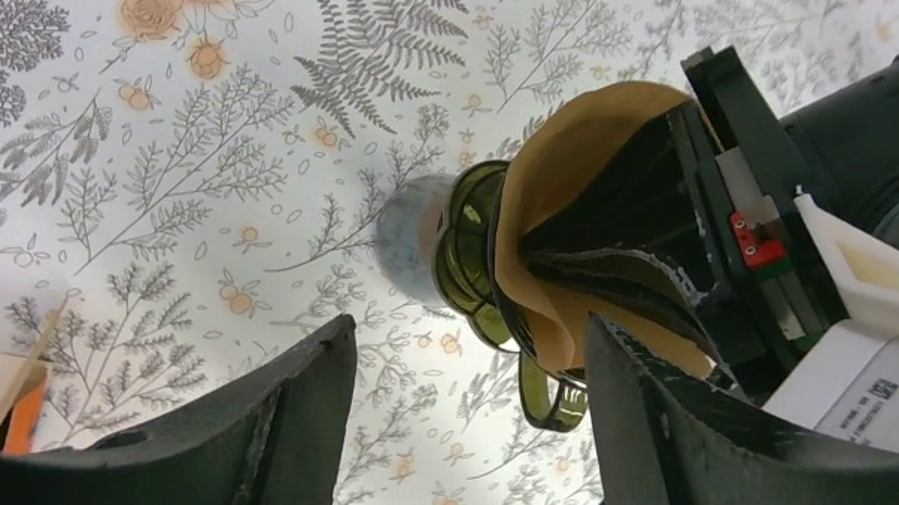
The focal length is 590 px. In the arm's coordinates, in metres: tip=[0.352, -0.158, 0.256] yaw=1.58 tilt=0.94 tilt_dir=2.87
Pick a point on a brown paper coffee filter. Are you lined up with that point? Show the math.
Brown paper coffee filter: pixel (580, 137)
Where the gripper would land if lowered vertically: (339, 291)
Gap right in the picture ≈ 0.057 m
Gap up in the picture ≈ 0.061 m
Picture right, in the arm's axes = (cos(yaw), sin(yaw)) = (cos(1.58), sin(1.58)) = (-0.009, 1.000)
Picture up, in the arm's axes = (-sin(yaw), cos(yaw)) = (-1.000, -0.009)
Move = gap right × picture right + gap up × picture up = 0.057 × (-0.009, 1.000) + 0.061 × (-1.000, -0.009) = (-0.062, 0.056) m
Goal = tip + move = (0.352, -0.158) + (-0.062, 0.056) = (0.290, -0.102) m
Length of the move = √((-0.062)² + 0.056²) = 0.084 m
Lined up (within 0.02 m)? 0.084 ≥ 0.02, so no
